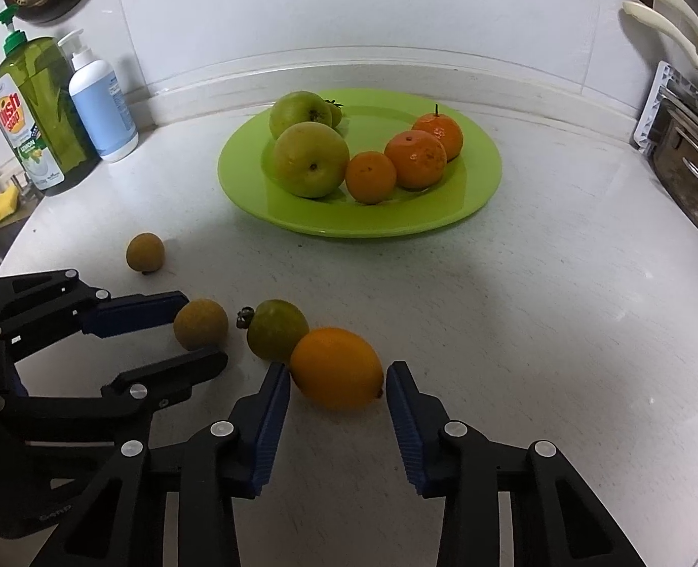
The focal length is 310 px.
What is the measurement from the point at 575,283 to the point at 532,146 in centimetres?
18.0

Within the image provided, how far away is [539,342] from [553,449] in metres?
0.095

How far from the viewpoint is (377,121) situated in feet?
0.891

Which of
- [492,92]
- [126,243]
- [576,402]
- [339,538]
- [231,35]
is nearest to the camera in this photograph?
[339,538]

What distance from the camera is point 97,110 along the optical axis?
22.7 cm

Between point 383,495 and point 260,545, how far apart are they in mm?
59

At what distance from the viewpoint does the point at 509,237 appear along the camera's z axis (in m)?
0.190

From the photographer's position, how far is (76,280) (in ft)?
0.382

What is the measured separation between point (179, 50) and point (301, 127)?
0.906 feet

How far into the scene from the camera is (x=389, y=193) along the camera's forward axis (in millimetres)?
182

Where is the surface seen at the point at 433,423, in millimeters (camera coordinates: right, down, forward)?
(25, 40, 81)

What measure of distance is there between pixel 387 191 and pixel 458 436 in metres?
0.143

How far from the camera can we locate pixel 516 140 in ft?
0.889

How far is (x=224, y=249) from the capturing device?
0.190m

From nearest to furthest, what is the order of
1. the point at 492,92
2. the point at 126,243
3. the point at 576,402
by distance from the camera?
the point at 576,402, the point at 126,243, the point at 492,92

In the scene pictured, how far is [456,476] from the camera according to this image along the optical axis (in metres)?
0.063

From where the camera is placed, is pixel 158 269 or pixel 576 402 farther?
pixel 158 269

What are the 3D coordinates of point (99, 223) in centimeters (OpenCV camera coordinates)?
(-23.2, -5.7, 21.9)

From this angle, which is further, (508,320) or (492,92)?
(492,92)

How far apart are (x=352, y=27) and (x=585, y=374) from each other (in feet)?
1.257

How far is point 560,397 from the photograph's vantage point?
127 millimetres

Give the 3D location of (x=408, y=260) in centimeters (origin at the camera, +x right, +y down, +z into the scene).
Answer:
(3.5, -1.3, 17.9)

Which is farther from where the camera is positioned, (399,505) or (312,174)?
(312,174)
